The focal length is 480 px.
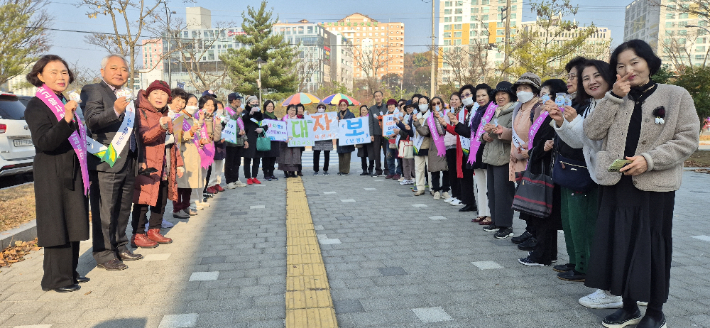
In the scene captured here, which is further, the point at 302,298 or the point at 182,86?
the point at 182,86

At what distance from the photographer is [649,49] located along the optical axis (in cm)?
292

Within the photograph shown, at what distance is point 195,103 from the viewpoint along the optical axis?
7016mm

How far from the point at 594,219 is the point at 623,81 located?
4.30ft

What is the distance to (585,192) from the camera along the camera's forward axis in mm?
3816

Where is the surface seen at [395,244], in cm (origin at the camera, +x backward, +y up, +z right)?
(-529, -89, 45)

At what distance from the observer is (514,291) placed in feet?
12.5

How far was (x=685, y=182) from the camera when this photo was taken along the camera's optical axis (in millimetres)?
10883

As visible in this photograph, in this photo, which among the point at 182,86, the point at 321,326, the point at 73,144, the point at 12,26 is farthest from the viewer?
the point at 12,26

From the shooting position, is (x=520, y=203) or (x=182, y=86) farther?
(x=182, y=86)

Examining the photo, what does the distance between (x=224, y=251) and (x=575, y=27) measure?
19.5 m

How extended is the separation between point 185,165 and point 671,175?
18.7ft

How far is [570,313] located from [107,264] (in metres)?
3.92

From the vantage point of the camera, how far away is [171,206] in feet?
25.6

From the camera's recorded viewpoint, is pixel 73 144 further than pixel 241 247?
No

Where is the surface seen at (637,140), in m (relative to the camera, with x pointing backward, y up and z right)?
(-2.99, 0.15, 1.76)

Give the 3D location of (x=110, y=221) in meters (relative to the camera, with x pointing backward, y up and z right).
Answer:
(-4.43, -0.53, -2.26)

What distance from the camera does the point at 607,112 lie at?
3025mm

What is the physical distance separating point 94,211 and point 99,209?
5 centimetres

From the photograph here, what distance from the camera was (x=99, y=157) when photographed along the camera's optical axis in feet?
13.8

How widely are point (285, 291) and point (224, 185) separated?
6.86 m

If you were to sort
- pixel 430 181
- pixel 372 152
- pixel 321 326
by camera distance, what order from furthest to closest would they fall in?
pixel 372 152 > pixel 430 181 > pixel 321 326

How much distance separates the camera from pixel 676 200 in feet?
26.7
